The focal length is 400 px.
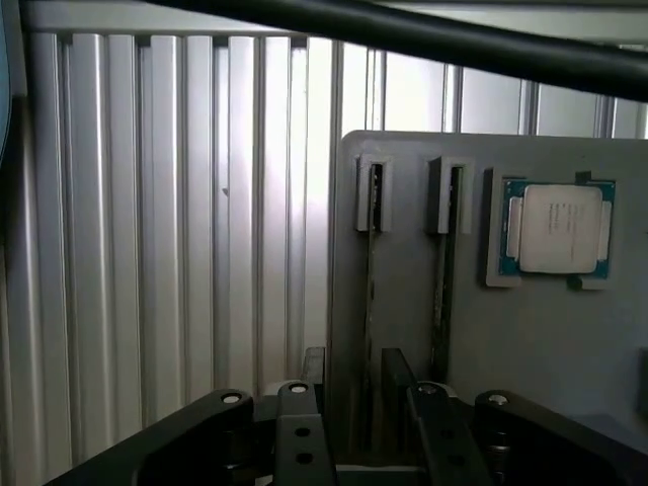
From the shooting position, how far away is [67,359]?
0.719 feet

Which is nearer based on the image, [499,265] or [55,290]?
[499,265]

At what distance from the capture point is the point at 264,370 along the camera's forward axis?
0.219 m

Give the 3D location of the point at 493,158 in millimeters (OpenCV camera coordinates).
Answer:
(86, -45, 200)

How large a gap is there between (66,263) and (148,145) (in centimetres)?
7.9

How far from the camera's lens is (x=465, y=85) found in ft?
0.673

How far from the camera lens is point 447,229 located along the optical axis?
0.181m

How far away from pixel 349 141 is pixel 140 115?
0.112 m

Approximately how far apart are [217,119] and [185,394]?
0.151 m

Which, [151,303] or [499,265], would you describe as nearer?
[499,265]

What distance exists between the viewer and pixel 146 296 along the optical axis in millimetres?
216

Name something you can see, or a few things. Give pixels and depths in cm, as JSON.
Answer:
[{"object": "grey fixture plate", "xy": [547, 345], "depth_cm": 20.8}]

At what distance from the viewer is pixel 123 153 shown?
21.0 cm

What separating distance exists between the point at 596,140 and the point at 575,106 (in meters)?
0.021

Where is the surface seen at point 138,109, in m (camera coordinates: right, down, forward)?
(-0.098, -0.073, 0.209)

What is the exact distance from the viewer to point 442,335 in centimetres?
19.3

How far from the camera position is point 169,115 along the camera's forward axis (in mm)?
208
